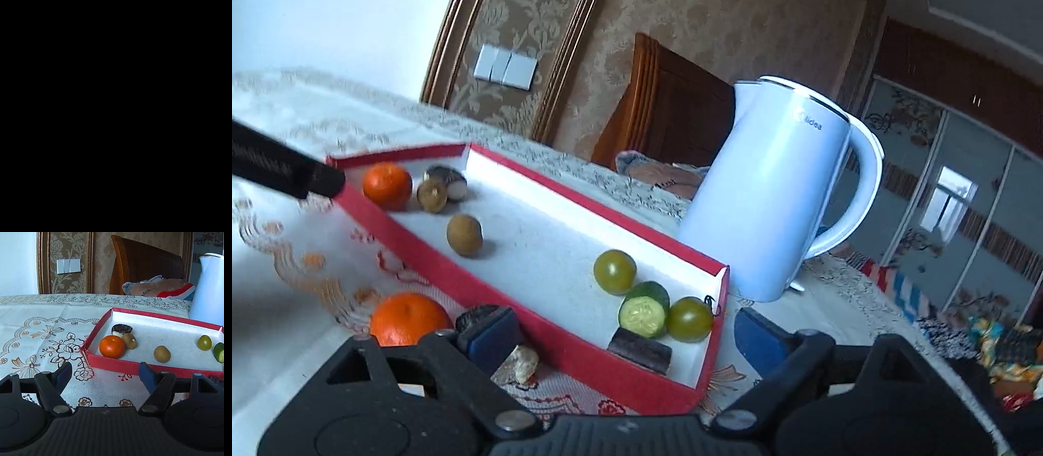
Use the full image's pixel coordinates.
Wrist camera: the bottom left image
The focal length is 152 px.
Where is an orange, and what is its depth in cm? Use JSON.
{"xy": [112, 346], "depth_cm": 24.0}
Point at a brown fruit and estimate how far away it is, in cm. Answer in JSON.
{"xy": [129, 341], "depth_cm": 27.3}
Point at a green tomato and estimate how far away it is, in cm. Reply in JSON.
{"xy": [204, 342], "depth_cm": 26.9}
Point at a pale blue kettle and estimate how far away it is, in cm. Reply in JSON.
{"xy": [216, 295], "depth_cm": 34.4}
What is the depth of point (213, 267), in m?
0.33
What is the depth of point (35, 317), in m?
0.39
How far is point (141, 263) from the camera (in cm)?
131.7
